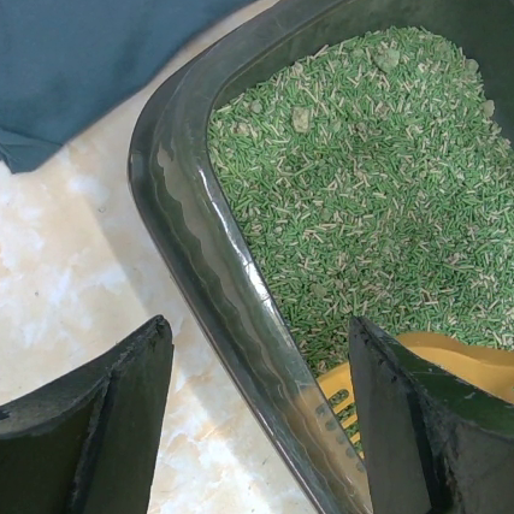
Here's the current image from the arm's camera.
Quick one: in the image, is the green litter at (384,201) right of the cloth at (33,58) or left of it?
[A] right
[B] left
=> [A]
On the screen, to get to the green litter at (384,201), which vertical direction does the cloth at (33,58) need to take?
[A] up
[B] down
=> [B]
